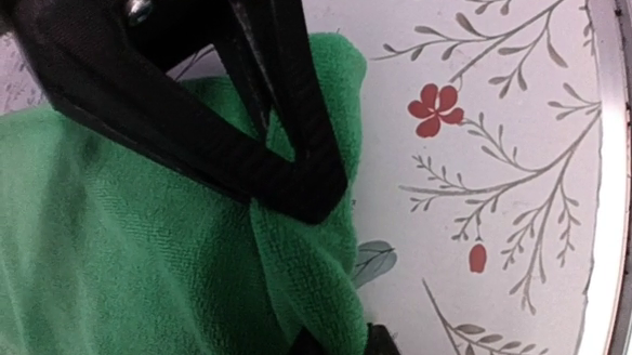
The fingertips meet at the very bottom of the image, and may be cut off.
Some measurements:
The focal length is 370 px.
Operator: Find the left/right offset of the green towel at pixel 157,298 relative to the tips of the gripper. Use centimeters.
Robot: 6.9cm left
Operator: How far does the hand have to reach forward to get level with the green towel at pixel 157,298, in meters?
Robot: 0.021m
